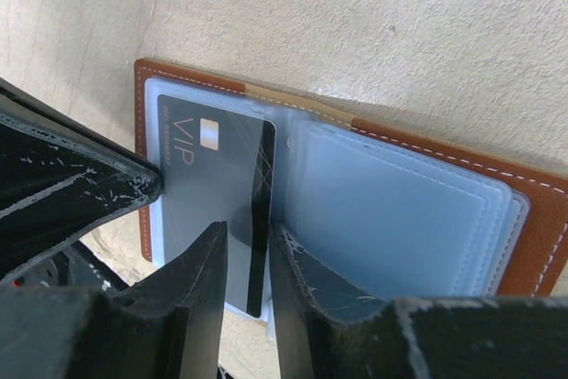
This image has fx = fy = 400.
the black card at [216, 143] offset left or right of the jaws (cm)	left 1
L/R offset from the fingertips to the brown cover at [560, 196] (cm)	right 8
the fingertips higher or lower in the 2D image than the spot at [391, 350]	higher
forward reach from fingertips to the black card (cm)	2
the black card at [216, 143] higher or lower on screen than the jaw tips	higher
